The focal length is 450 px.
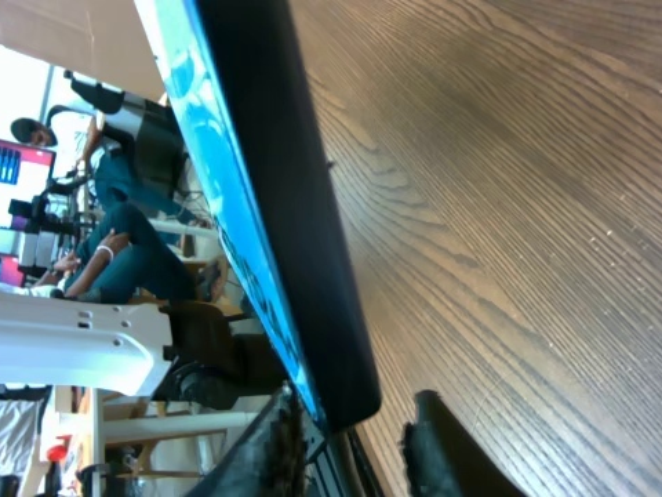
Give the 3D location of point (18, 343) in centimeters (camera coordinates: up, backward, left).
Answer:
(-6.6, -33.1, 21.8)

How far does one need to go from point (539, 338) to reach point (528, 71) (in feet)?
0.653

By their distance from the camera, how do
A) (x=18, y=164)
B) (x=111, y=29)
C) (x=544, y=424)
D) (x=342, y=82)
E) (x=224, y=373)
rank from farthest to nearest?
(x=18, y=164), (x=111, y=29), (x=342, y=82), (x=224, y=373), (x=544, y=424)

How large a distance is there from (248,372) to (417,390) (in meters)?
0.158

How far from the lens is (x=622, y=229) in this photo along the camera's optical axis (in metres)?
0.254

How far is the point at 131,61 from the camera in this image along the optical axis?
749 mm

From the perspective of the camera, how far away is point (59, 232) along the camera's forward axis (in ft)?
7.849

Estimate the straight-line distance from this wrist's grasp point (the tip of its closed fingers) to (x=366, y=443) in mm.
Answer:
346

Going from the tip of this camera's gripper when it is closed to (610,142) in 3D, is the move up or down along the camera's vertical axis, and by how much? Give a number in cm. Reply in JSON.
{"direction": "up", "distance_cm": 10.1}

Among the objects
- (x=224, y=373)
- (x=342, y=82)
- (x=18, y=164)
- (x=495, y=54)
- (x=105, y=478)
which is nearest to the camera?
(x=495, y=54)

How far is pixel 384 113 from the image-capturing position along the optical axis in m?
0.467

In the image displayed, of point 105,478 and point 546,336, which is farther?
point 105,478

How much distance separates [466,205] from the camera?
0.356 m

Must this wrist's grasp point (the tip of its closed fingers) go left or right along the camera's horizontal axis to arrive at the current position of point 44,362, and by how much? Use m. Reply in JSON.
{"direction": "left", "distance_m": 0.217}

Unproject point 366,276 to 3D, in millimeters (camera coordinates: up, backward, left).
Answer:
(-28, -448, -36)

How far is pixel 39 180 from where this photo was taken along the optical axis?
2376 mm

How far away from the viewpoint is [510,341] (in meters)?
0.304

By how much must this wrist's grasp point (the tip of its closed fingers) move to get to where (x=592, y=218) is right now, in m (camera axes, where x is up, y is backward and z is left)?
(0.053, -0.175, -0.158)

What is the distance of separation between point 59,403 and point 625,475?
1.867 meters

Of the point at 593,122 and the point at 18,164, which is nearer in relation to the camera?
the point at 593,122

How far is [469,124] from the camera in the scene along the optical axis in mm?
368

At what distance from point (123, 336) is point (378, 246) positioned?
0.765 feet

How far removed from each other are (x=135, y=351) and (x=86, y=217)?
2402mm

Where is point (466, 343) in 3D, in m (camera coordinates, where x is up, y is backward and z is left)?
(-0.072, -0.334, -0.104)

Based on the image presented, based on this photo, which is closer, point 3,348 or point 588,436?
point 588,436

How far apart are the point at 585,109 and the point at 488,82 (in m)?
0.093

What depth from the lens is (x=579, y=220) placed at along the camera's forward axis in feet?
0.907
